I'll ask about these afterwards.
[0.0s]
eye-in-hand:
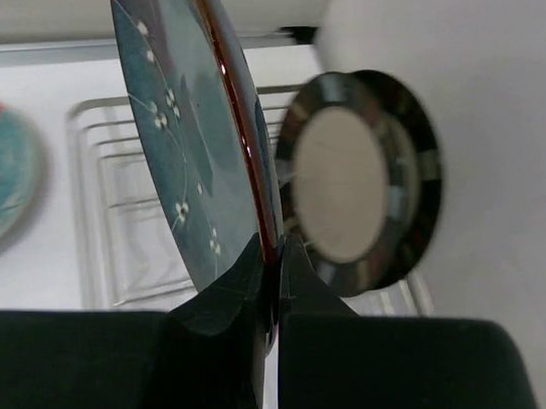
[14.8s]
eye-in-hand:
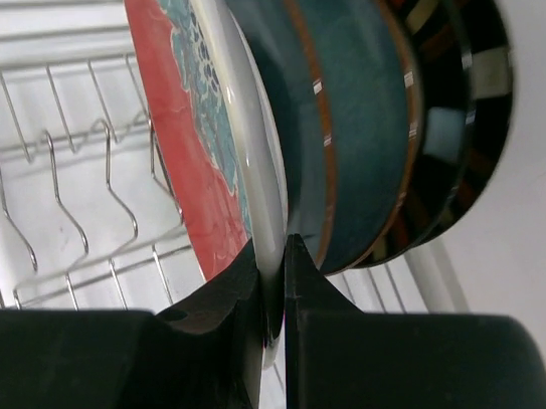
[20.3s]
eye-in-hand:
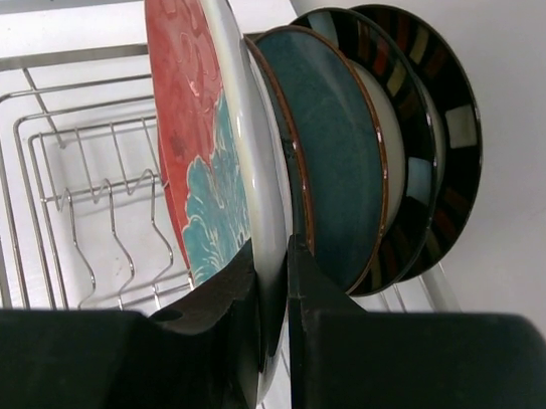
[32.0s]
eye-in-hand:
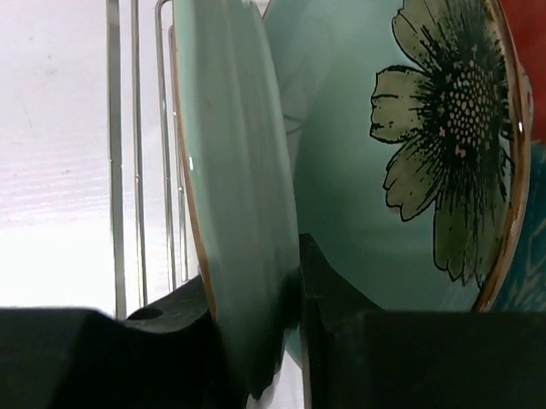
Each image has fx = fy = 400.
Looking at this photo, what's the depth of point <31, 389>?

3.1 cm

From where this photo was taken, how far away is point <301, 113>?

17.3 cm

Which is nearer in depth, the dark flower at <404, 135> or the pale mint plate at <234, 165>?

the pale mint plate

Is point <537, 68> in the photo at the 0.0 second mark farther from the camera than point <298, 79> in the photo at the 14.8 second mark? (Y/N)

Y

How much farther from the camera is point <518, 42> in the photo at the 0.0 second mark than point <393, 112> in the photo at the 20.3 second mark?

5.9 cm

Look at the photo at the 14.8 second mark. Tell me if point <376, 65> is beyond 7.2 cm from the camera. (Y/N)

Y

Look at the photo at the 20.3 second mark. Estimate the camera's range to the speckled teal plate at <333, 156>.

21.9 cm

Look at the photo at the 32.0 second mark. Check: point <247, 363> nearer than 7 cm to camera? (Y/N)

N

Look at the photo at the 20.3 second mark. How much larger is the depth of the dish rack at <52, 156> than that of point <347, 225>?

15.4 cm

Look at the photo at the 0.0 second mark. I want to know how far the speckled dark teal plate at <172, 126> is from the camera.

21.4 cm

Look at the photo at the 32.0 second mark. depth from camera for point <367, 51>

14.9 cm

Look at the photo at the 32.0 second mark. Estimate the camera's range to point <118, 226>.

27.1 cm

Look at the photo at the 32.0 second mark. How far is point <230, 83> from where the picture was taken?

9.0 cm

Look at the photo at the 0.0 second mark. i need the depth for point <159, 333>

3.5 cm

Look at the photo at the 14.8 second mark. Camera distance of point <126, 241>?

31.9 cm

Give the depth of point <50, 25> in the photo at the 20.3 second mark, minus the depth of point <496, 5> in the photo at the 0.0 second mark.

10.4 cm

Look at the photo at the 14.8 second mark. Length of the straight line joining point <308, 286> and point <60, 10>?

36.4 cm

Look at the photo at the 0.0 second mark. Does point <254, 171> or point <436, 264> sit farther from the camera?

point <436, 264>

